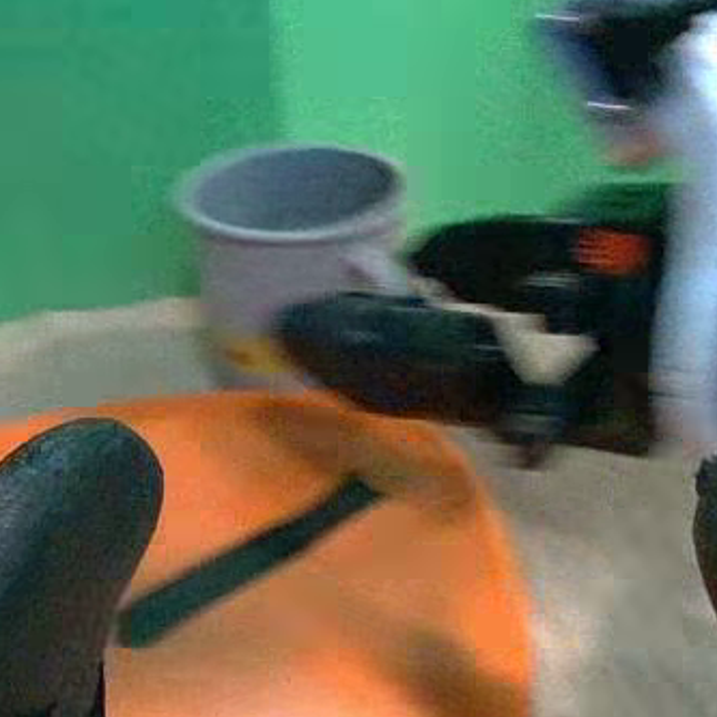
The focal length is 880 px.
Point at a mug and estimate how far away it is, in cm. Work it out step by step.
Position in the image: (268, 255)
Edges: (202, 283), (399, 238)
Size in pixels = √((399 - 202)² + (283 - 238)²) = 202 px
Physical size ≈ 7.4 cm
Distance from the camera = focal length × physical size / size in pixels = 880 × 7.4 / 202 = 32.2 cm
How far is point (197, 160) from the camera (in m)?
0.38
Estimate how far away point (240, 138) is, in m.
0.38
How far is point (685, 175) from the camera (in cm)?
17.2
